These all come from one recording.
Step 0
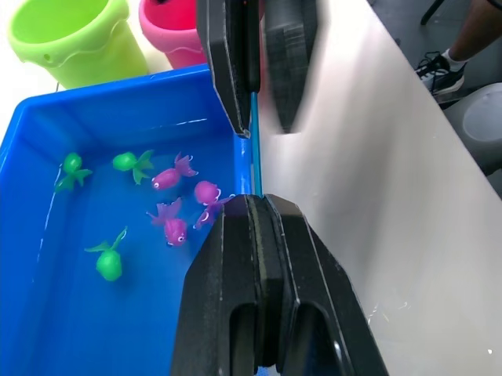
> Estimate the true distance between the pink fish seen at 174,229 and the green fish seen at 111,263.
~51 mm.
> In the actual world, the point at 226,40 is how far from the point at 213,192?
~167 mm.
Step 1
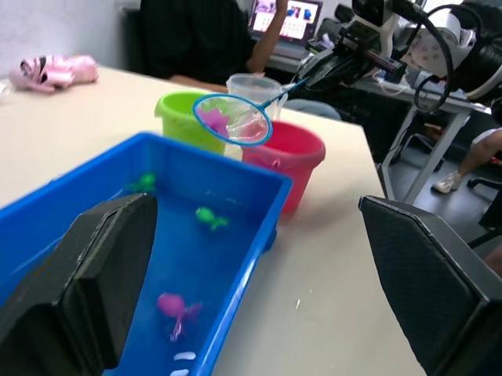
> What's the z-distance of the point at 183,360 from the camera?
~217 mm.
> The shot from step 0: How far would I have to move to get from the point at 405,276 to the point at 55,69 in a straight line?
~358 mm.
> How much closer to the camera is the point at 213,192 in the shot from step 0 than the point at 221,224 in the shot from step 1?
105 mm.
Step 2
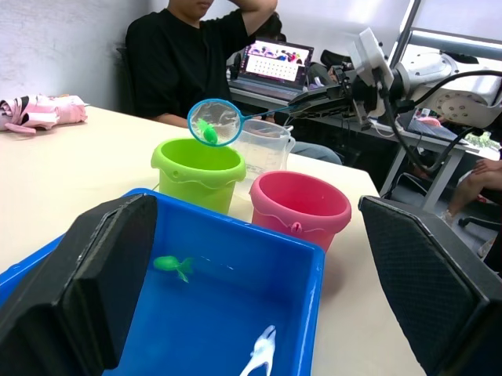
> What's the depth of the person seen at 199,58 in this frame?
~1018 mm.
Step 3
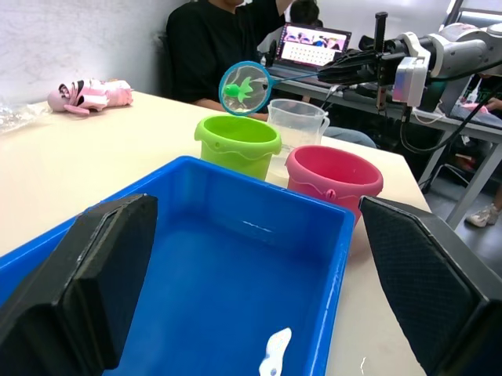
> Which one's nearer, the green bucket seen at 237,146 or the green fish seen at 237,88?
The green bucket.
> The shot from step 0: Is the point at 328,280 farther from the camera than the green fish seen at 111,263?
No.
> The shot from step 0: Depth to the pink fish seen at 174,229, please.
~234 mm.
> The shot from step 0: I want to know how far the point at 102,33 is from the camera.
~283 mm.
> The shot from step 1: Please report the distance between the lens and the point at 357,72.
~368 mm.
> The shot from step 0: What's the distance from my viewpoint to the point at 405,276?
~225 mm.
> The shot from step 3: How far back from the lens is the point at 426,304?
~67 mm.
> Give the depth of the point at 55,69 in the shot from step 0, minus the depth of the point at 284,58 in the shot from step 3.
-1250 mm.
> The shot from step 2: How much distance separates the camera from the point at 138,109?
~971 mm.
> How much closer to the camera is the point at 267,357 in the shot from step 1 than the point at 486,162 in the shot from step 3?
973 mm.
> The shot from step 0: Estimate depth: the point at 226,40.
~89 mm.
